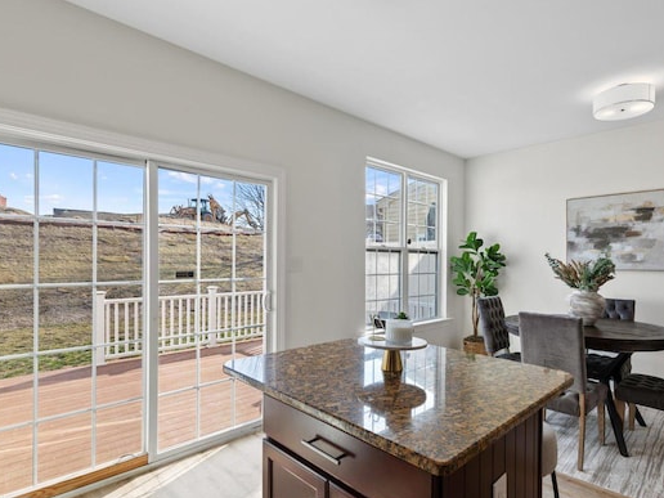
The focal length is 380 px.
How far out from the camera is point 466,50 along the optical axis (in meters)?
2.55

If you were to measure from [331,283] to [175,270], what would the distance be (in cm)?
138

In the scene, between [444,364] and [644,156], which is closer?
[444,364]

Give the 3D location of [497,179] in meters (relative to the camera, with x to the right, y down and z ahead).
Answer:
(2.21, -0.93, 4.94)

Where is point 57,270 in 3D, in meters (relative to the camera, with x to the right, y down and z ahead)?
(-1.57, 0.13, 2.28)

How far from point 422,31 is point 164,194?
2003 mm

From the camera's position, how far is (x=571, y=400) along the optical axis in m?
2.46

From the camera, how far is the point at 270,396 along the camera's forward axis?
1350 mm

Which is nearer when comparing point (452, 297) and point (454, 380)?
point (454, 380)

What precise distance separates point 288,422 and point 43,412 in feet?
5.86

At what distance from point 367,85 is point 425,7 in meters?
1.01

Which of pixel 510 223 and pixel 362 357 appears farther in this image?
pixel 510 223

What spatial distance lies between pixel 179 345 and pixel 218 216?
0.97 metres

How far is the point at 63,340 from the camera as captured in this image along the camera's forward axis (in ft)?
7.51

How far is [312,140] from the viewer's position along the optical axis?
11.3ft

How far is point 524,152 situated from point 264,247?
355 centimetres

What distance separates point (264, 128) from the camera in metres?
3.10

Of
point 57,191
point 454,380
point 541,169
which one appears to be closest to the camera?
point 454,380

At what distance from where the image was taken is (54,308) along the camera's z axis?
2.26 meters

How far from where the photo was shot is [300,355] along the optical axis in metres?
1.65

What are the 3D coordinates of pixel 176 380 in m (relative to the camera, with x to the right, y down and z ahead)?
(-1.08, 0.92, 2.72)

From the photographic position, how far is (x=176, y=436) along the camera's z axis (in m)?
2.71

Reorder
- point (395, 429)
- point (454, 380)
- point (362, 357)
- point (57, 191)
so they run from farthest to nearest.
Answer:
point (57, 191) → point (362, 357) → point (454, 380) → point (395, 429)
